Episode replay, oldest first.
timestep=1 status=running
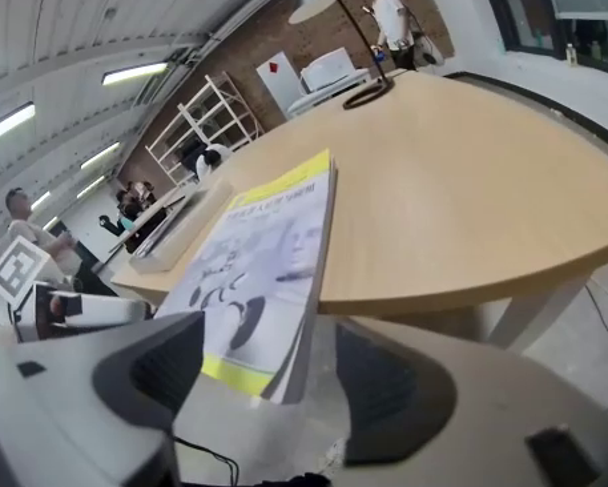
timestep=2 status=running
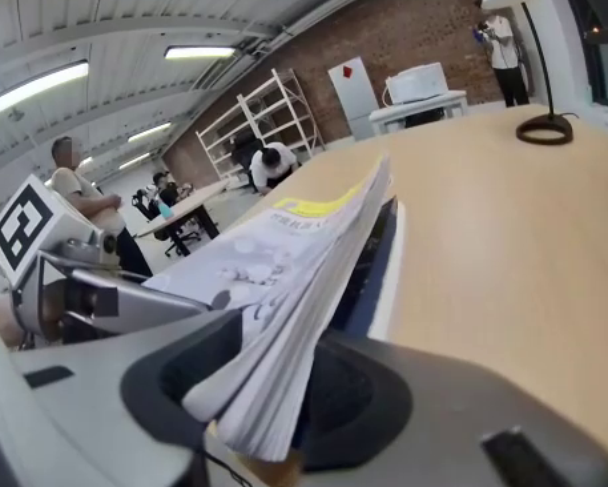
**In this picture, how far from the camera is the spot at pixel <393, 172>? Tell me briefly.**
The depth is 43.6 cm.

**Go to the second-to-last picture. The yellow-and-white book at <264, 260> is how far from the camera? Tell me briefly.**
I'd estimate 17.3 cm.

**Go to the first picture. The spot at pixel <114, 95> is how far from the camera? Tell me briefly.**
202.7 cm.

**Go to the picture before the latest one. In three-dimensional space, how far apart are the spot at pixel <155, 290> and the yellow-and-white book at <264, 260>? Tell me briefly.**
That's roughly 23.1 cm.

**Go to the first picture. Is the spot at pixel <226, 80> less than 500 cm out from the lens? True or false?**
True.

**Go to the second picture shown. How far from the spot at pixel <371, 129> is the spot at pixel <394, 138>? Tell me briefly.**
approx 250.9 cm

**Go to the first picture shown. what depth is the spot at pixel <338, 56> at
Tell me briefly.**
Depth: 132.2 cm.

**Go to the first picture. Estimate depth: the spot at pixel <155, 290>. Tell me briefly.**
Roughly 26.6 cm from the viewpoint.

